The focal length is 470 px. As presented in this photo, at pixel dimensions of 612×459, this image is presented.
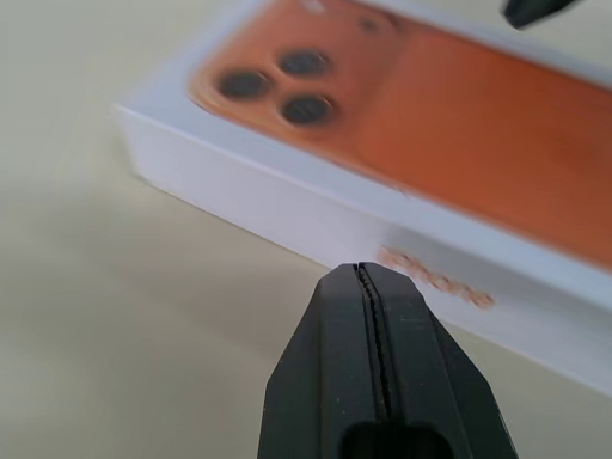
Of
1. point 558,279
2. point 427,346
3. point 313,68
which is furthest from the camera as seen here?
point 313,68

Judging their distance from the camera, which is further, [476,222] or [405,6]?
[405,6]

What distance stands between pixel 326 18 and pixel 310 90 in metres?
0.04

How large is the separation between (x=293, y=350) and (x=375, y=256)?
0.06 m

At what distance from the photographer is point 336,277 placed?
0.09 metres

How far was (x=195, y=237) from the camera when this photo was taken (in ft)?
0.46

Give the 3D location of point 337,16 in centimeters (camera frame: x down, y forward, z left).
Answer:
(-7.0, 15.5, -1.0)

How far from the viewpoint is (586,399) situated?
12.4 centimetres

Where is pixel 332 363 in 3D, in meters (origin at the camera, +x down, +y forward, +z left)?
(0.018, 0.063, -0.004)

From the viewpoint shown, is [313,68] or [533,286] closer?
[533,286]

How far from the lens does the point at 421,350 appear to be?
0.07 m

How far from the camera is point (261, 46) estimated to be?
0.469 ft

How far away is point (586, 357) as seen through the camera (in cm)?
11.7

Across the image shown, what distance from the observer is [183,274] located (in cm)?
13.2

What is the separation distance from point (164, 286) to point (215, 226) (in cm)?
2.4

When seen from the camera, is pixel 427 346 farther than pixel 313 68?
No

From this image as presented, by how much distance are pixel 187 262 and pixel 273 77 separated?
5.8 cm

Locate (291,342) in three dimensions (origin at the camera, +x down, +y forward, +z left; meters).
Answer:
(0.017, 0.073, 0.002)

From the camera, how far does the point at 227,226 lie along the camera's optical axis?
5.64 inches

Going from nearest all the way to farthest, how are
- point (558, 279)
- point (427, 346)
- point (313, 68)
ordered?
1. point (427, 346)
2. point (558, 279)
3. point (313, 68)

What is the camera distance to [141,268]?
0.13 meters

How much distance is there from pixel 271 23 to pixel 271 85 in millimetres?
30

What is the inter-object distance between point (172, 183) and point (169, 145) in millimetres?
17
